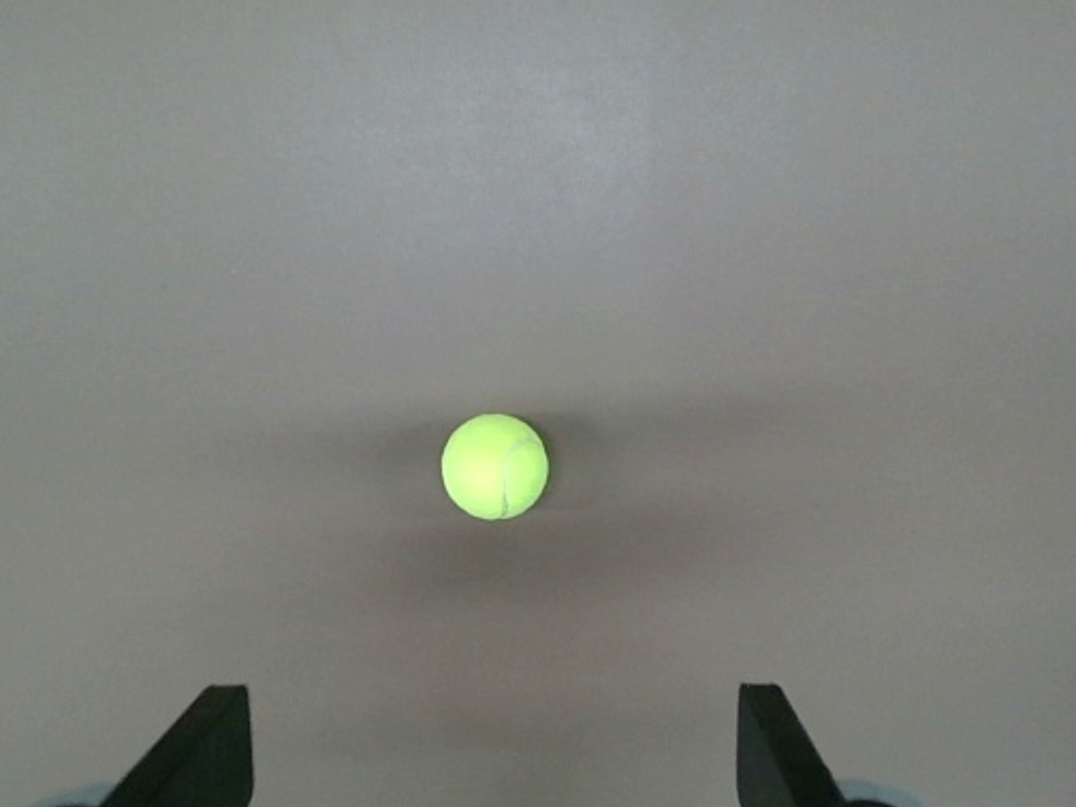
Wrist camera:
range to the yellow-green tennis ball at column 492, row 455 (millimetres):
471
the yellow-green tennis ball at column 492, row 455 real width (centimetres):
6
